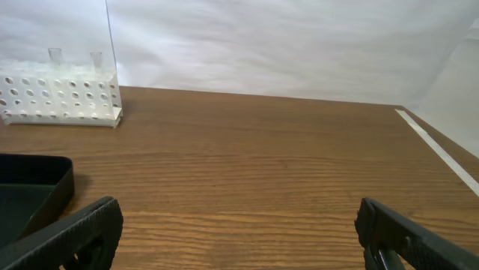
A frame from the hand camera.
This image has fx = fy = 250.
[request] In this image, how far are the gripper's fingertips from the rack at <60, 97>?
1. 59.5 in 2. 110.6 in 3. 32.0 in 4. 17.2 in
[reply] 4.
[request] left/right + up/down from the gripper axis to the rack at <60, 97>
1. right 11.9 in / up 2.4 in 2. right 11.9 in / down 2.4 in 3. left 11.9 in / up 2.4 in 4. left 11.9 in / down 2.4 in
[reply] 4.
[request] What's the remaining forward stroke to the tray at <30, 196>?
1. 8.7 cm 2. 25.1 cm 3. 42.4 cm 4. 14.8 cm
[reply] 4.
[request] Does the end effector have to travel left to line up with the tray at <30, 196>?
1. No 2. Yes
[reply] 2.
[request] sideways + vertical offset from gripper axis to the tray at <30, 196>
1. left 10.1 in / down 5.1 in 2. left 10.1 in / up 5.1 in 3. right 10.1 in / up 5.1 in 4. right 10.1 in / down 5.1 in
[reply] 1.
